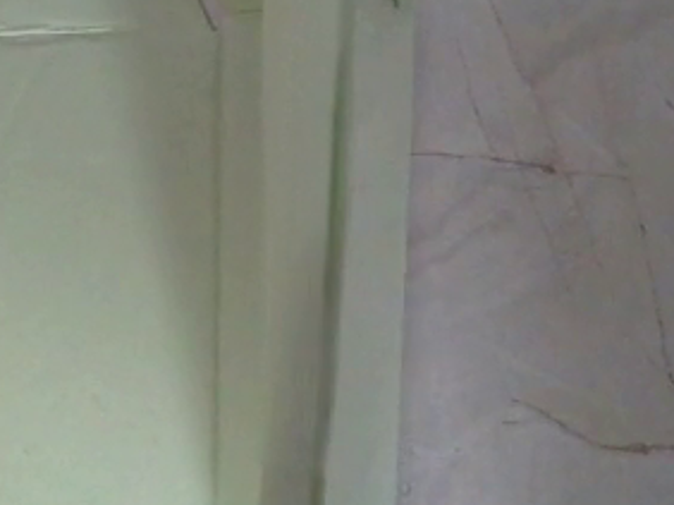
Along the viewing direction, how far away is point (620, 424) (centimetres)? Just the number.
17.8

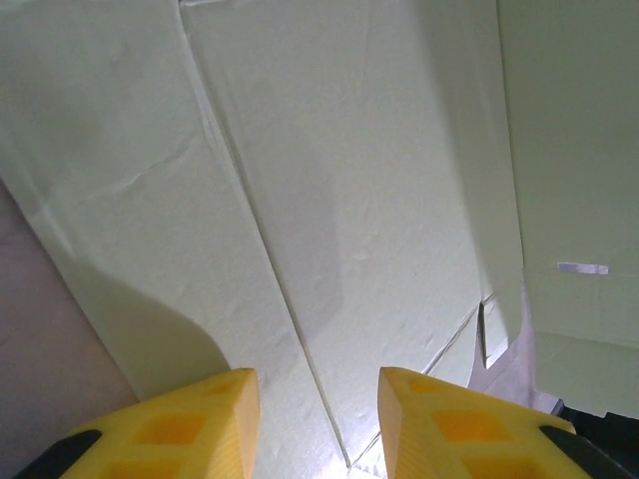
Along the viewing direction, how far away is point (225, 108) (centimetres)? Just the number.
8.4

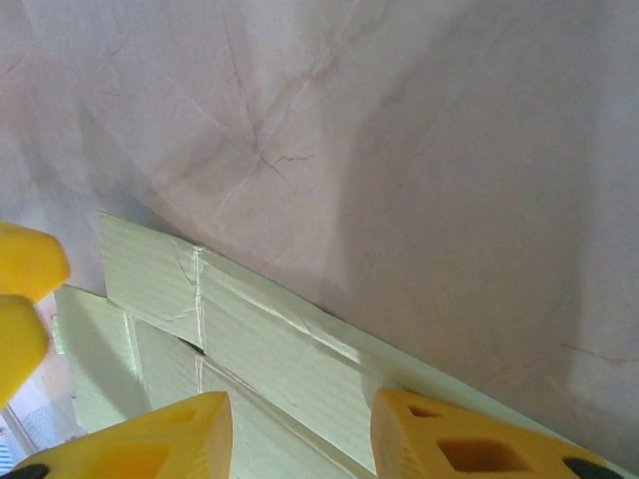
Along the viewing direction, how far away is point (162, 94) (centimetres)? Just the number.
11.0

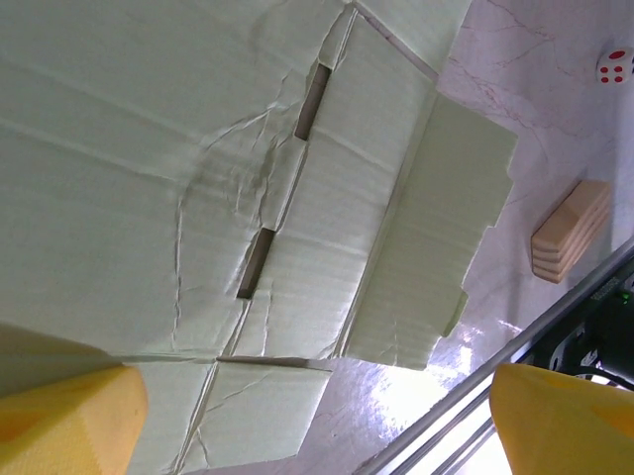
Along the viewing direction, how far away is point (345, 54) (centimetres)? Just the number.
10.5

